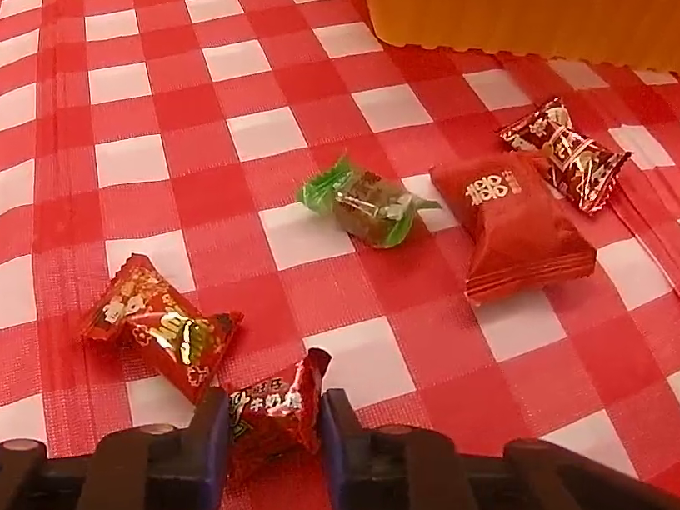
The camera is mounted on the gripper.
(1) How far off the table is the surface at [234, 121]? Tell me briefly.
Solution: It's 0.0 inches up.
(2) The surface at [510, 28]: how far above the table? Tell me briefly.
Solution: Its height is 0.8 inches.
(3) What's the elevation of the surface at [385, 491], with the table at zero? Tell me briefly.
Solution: It's 2.8 inches up.
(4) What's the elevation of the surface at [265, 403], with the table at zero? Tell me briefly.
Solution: Its height is 0.7 inches.
